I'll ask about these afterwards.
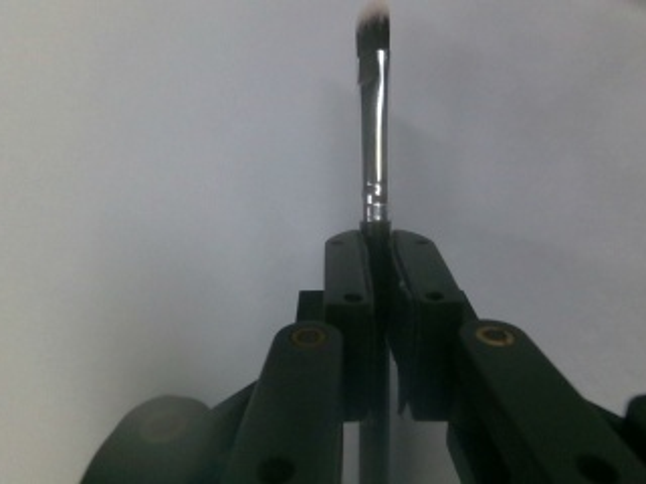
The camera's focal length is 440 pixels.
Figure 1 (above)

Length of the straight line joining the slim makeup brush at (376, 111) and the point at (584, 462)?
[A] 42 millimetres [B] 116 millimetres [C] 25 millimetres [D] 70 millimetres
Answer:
[D]
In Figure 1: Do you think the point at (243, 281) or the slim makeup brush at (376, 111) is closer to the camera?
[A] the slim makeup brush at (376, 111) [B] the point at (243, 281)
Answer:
[A]
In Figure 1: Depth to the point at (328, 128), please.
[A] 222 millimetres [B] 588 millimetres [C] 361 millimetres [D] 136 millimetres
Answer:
[D]
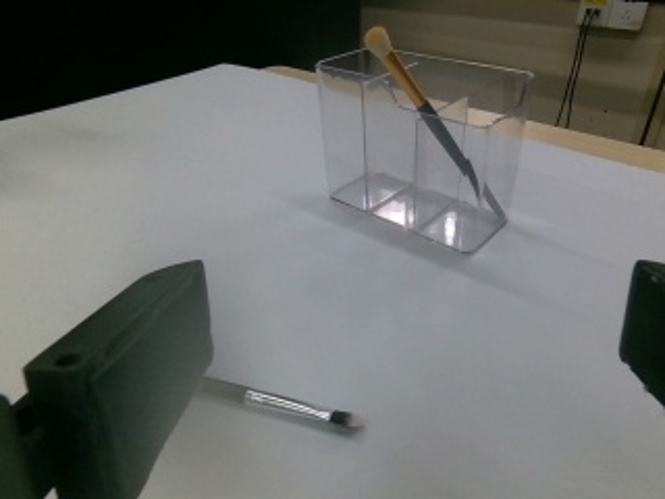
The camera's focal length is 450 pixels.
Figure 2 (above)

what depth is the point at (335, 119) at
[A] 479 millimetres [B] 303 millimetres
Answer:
[B]
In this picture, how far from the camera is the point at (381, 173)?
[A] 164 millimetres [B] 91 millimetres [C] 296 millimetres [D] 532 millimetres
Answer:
[C]
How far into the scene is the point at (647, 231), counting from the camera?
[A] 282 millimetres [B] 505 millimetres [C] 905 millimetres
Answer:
[A]
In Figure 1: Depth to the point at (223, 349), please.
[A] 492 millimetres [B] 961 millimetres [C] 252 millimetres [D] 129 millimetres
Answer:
[D]
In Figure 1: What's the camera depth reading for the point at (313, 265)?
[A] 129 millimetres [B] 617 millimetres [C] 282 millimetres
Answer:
[A]
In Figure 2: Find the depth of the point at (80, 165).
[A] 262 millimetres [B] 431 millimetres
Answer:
[B]
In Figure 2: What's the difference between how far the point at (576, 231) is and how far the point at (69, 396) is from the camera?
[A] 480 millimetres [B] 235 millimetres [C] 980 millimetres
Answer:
[B]
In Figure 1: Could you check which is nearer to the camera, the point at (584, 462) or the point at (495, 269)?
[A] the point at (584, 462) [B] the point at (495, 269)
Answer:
[A]
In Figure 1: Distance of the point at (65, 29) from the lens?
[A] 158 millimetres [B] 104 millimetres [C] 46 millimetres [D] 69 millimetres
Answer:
[A]
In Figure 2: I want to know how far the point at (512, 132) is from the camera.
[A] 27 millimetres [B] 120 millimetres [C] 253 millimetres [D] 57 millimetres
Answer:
[C]
